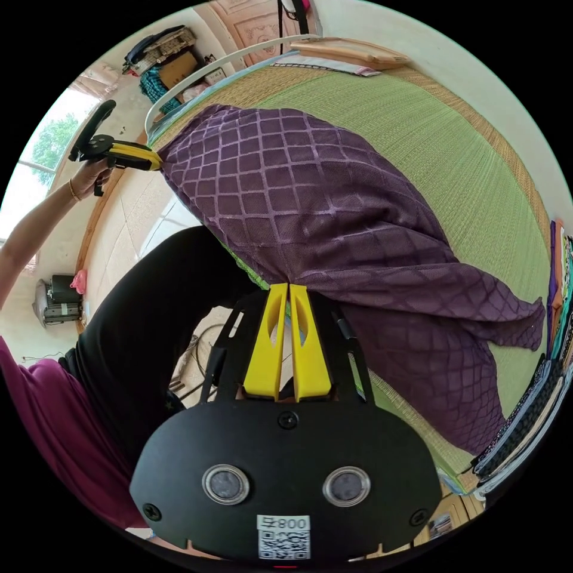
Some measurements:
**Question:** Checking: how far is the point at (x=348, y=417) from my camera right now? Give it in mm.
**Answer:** 44

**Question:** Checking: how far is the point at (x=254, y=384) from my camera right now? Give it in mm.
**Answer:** 60

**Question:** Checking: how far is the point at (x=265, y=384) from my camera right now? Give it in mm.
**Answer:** 61

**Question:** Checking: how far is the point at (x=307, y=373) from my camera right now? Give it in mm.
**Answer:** 65

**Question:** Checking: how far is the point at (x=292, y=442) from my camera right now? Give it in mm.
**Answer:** 38

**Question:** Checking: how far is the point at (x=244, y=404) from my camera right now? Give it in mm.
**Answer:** 48

